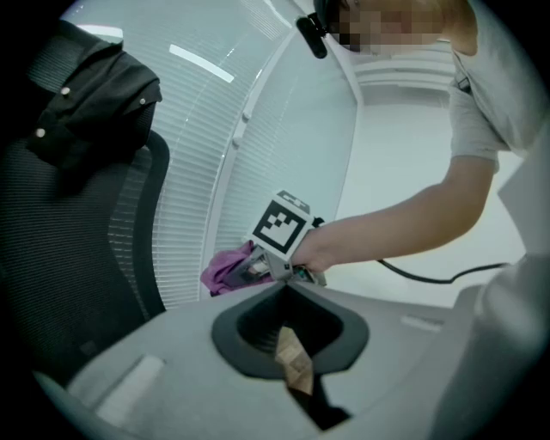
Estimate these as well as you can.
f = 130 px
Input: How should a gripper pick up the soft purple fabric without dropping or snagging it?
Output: Pinch a thick fold of it gently but firmly, then lift it slowly.
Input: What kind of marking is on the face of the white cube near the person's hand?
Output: A black-and-white square marker pattern
Input: Estimate the distance from the camera to the point at 294,189. I need it in mm.
Output: 720
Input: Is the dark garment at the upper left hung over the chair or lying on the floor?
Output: It is hung over the back of the chair.
Input: Camera-to-cloth @ 228,267 range (mm)?
Output: 206
Input: From this vantage point, how far off is the point at 370,155 (mm)?
Output: 1155
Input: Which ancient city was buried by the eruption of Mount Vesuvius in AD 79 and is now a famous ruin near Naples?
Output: Pompeii
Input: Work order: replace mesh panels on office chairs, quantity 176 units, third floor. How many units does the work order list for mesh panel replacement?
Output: The work order lists 176 units.
